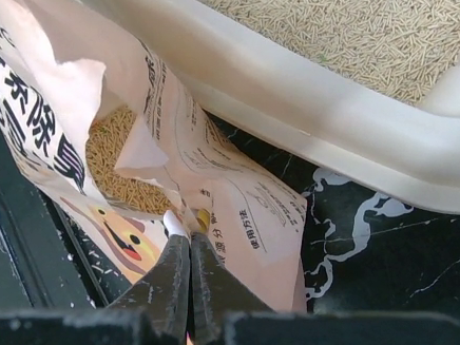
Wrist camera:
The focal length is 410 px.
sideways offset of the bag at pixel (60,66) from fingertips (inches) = left: 1.6
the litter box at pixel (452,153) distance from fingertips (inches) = 4.9
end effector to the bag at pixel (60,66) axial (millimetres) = 33
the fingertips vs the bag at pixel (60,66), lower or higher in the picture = lower
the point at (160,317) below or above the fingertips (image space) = below
